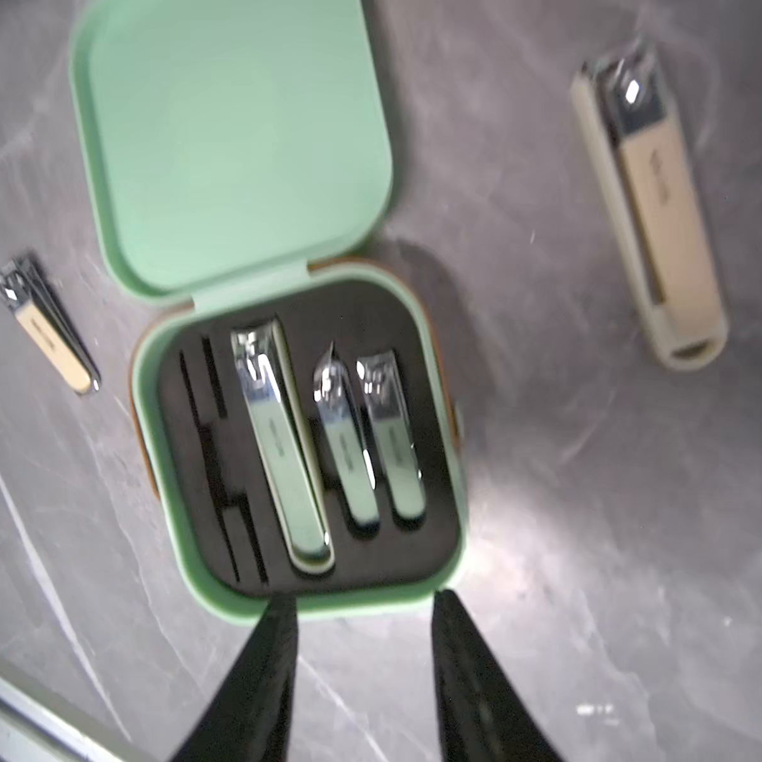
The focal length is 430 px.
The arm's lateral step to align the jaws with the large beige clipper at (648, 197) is 8.5 cm right.
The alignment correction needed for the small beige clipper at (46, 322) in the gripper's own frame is 12.0 cm left and 2.9 cm up.
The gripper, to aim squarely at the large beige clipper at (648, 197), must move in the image up.
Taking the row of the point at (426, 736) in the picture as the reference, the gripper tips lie above it.
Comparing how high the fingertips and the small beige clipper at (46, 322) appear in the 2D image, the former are lower.
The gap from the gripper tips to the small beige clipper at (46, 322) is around 15.8 cm.
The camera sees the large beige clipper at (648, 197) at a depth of 12.0 cm.
